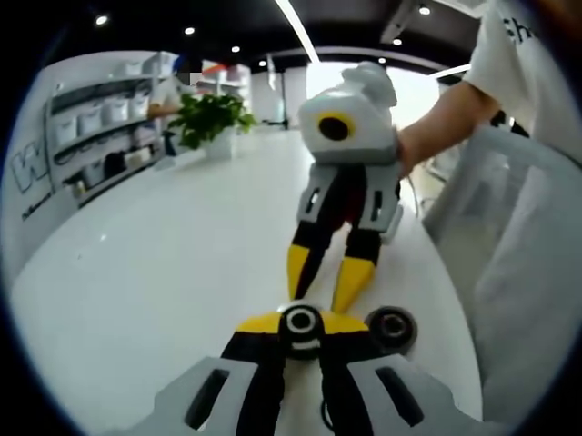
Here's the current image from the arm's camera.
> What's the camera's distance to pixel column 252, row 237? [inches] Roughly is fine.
9
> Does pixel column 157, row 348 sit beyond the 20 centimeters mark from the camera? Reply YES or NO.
NO.
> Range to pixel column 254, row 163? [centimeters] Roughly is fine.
58
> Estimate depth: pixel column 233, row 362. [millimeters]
58
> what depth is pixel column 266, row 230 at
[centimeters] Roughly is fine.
25
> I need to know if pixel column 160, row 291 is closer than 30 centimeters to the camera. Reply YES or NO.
YES.
